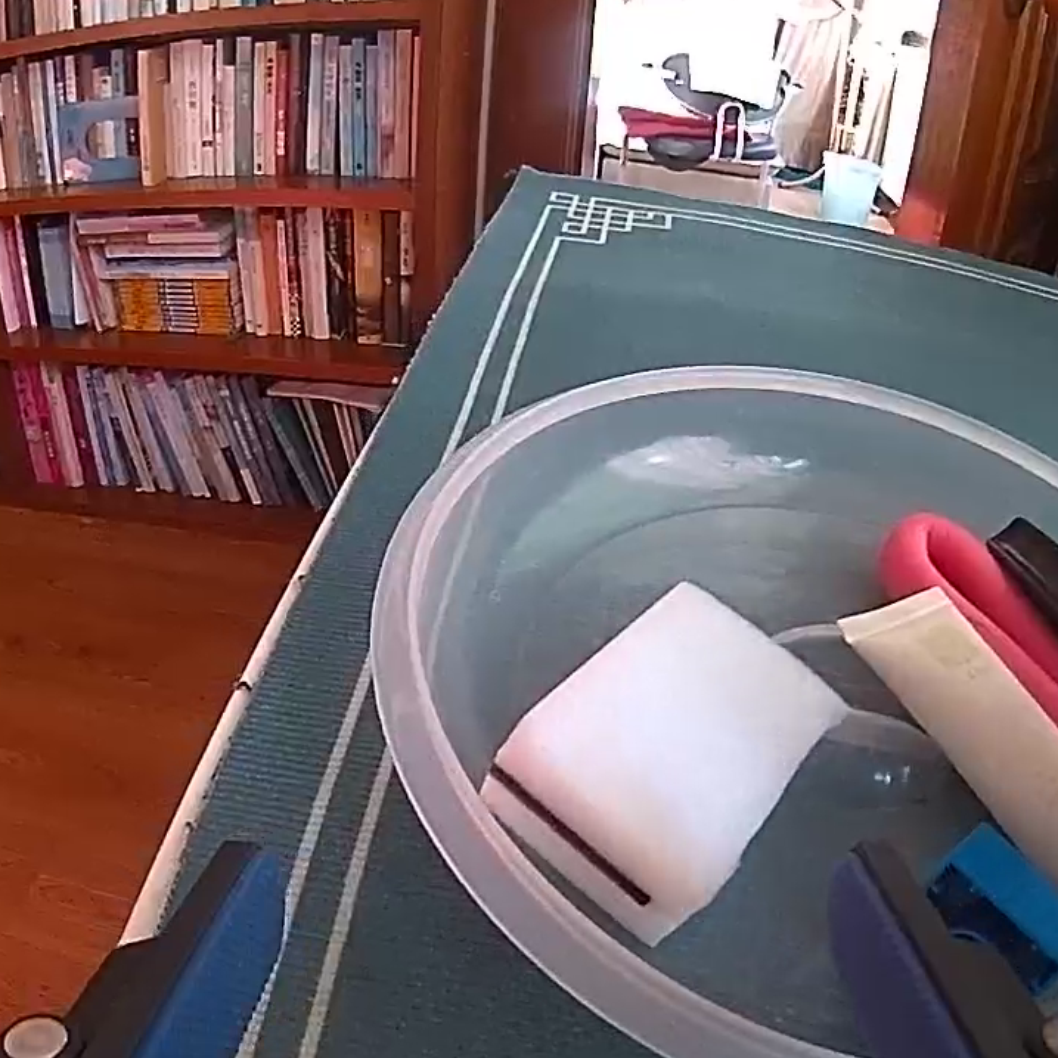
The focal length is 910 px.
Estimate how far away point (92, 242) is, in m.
1.173
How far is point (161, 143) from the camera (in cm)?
106.9
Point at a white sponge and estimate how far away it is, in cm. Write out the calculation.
Position in the image: (657, 757)
Endpoints: (570, 674), (756, 832)
Size in pixels = sqrt((756 - 570)**2 + (832 - 674)**2) = 244 px
Actual size ~ 4.4 cm
Distance = focal length * actual size / size in pixels = 910 * 4.4 / 244 = 16.4 cm
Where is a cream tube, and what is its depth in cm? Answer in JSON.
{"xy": [1026, 770], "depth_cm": 17.6}
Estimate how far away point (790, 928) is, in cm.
16.8
